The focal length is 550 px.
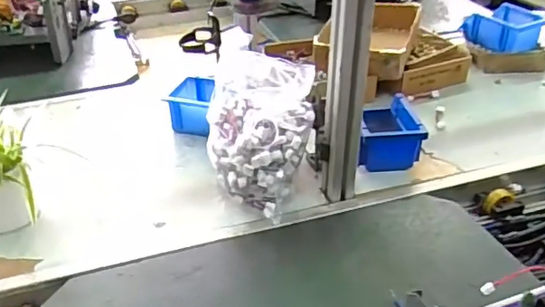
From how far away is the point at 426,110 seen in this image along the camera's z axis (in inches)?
41.56

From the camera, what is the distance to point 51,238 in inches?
30.17

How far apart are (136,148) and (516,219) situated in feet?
2.12

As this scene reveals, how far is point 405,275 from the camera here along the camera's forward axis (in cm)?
69.0

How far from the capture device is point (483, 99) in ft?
3.71

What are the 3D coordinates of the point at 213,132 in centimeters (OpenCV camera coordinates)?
(-9.0, -3.2, 84.2)

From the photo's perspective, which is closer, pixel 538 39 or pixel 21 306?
pixel 21 306

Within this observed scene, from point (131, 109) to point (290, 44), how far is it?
1.227 feet

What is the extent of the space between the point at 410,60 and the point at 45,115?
731mm

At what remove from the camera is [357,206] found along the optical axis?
0.83 metres

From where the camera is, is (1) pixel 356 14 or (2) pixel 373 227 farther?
(2) pixel 373 227

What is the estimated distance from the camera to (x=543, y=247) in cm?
82.1

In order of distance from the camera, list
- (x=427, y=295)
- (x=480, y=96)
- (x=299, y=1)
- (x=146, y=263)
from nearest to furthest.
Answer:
1. (x=427, y=295)
2. (x=146, y=263)
3. (x=480, y=96)
4. (x=299, y=1)

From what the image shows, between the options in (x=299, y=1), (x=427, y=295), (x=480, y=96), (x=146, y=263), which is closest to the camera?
(x=427, y=295)

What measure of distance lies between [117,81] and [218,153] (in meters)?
0.48

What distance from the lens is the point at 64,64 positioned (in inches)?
49.53

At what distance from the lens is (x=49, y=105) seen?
3.415ft

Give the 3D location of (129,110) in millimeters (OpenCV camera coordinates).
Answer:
(-290, -86, 1111)

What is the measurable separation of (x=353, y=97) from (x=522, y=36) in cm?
62.6

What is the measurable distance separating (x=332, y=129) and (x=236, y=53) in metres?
0.20

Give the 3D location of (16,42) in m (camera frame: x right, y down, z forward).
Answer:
(-0.585, -0.254, 1.245)

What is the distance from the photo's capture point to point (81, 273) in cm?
70.2
